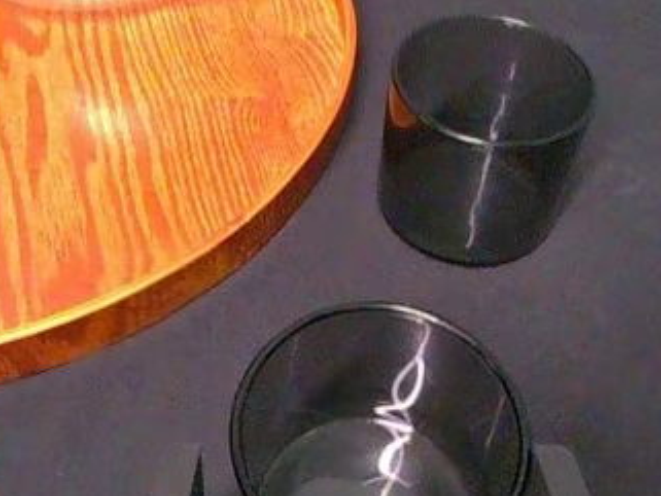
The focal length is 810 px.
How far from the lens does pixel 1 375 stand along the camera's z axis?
0.794 ft

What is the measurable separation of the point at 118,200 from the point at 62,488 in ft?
0.344

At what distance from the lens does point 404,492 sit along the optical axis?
8.82 inches

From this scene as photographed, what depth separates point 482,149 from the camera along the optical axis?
0.235m

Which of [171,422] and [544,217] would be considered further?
[544,217]

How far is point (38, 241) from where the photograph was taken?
27.6 centimetres

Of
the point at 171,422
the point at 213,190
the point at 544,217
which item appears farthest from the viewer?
the point at 213,190

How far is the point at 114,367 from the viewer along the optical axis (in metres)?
0.249

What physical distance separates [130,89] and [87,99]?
0.018 metres

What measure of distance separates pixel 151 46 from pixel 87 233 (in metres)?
0.106

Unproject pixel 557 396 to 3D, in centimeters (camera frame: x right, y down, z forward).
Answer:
(6.8, 4.5, 24.5)

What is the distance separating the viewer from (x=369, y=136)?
1.038ft

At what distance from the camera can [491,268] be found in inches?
10.87

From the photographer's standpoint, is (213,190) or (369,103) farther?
(369,103)

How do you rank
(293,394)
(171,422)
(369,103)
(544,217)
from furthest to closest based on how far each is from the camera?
(369,103)
(544,217)
(171,422)
(293,394)

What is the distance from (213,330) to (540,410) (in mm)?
103

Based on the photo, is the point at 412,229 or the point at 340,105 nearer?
the point at 412,229

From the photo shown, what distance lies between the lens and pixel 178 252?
27.4 cm

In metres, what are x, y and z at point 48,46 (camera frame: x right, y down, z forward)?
(-0.121, -0.087, 0.345)

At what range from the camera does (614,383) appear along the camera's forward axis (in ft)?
0.815

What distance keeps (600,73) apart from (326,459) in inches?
8.35

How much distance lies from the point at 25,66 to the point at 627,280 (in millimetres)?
251

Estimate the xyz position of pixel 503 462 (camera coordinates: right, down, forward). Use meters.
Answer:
(0.040, 0.049, 0.187)
